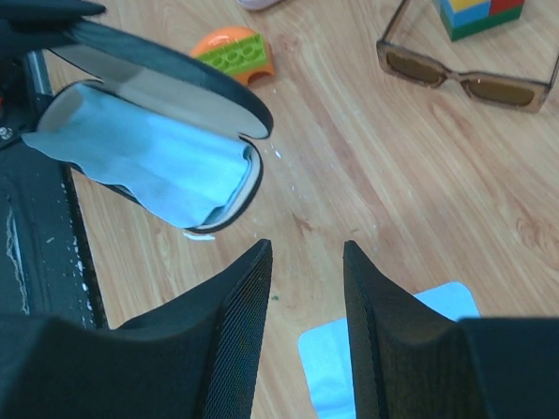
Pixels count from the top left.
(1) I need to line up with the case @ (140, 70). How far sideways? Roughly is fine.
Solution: The lateral offset of the case @ (140, 70) from the gripper fingertips is 3 inches to the left.
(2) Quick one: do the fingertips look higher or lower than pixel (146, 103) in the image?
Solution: In the image, the fingertips appear lower than pixel (146, 103).
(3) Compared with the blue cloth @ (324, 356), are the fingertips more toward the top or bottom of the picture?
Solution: The fingertips are closer to the top edge than the blue cloth @ (324, 356).
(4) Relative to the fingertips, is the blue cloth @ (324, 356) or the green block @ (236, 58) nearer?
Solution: Of the blue cloth @ (324, 356) and the green block @ (236, 58), the one closer to the gripper's fingertips is the blue cloth.
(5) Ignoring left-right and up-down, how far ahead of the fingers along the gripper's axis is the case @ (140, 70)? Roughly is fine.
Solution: Projected onto the approach axis, the distance from the fingertips to the case @ (140, 70) comes to 3 inches.
